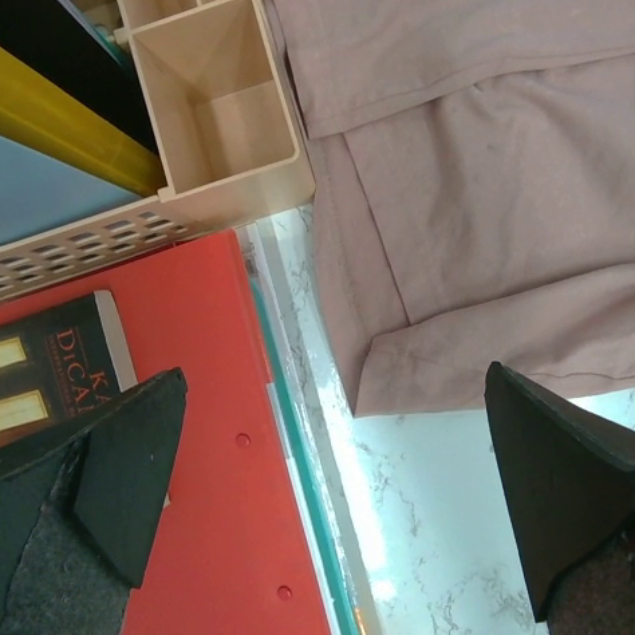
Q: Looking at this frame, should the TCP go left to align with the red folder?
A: Yes
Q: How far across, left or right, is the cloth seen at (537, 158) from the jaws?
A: I'd say 122 millimetres to the right.
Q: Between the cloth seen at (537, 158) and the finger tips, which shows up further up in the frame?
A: The cloth seen at (537, 158) is further up in the frame.
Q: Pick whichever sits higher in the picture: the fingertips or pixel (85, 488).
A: In the picture, the fingertips appear higher than pixel (85, 488).
